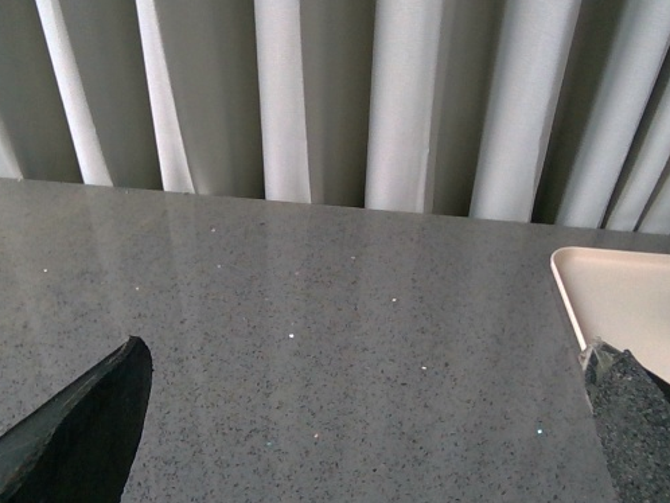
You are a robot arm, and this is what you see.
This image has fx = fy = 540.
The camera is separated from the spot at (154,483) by 34.5 centimetres.
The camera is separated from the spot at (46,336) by 45.9 centimetres.
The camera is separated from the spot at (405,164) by 63.9 centimetres.
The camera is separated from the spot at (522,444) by 38.5 centimetres.
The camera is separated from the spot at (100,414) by 7.9 centimetres.
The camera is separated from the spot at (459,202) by 69.4 centimetres.
